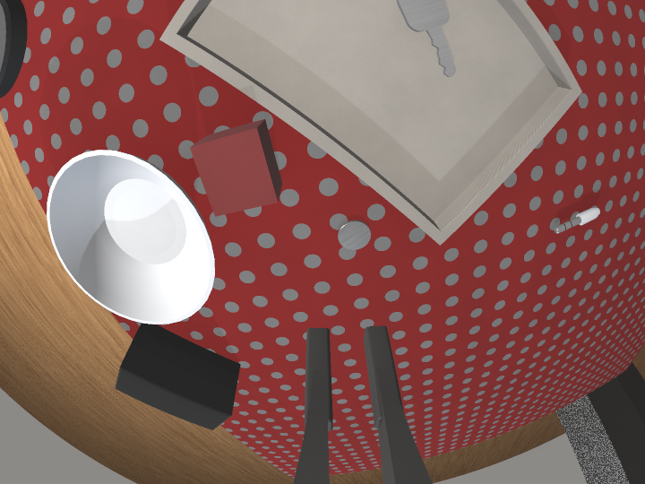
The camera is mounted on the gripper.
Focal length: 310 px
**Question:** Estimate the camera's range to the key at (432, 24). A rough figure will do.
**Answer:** Somewhere near 0.13 m.

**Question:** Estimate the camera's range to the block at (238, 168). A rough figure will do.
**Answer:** Somewhere near 0.15 m.

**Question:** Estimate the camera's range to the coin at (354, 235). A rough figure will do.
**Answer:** Somewhere near 0.20 m.

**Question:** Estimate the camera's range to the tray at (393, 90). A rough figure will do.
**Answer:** Somewhere near 0.15 m.

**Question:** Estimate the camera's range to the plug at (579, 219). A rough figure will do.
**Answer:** Somewhere near 0.20 m.

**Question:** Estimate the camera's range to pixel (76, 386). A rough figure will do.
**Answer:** Somewhere near 1.59 m.

